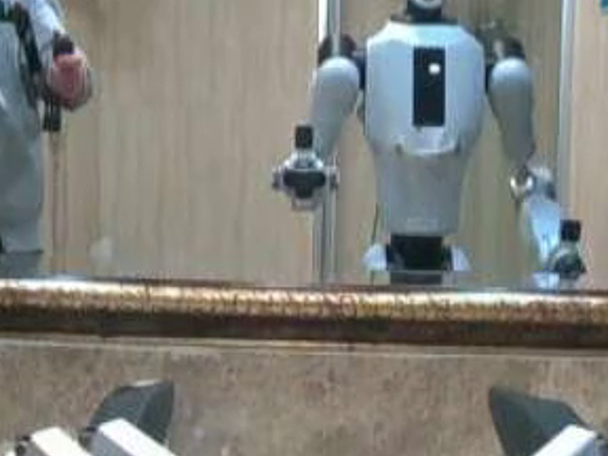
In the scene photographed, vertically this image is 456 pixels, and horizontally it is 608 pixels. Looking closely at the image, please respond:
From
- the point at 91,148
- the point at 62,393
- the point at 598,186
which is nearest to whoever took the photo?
the point at 62,393

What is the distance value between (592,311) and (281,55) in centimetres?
222.2

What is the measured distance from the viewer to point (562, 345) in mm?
758

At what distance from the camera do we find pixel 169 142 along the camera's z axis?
2820 millimetres

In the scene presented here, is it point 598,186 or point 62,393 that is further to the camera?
point 598,186

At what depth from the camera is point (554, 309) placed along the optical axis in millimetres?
736

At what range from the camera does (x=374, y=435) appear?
75.6cm

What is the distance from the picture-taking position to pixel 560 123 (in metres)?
2.29

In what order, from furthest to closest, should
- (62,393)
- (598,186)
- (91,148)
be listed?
1. (91,148)
2. (598,186)
3. (62,393)

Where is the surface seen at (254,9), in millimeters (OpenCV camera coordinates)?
(-185, -676, 2829)

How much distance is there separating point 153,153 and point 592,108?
5.460 feet

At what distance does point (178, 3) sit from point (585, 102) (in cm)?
160.0

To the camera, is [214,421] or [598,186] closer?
[214,421]

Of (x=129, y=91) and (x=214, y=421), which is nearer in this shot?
(x=214, y=421)

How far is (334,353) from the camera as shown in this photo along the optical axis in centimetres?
74.9

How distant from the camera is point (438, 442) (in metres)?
0.76

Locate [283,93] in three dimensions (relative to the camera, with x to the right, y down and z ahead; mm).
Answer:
(-61, -413, 2850)

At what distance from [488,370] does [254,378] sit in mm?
256

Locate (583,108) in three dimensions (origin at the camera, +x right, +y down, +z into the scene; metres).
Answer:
(0.901, -0.281, 2.153)

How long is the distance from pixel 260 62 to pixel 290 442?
2202mm

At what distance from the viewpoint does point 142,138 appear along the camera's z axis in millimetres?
2807

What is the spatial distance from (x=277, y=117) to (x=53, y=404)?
215.8 cm

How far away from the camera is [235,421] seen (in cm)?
74.8
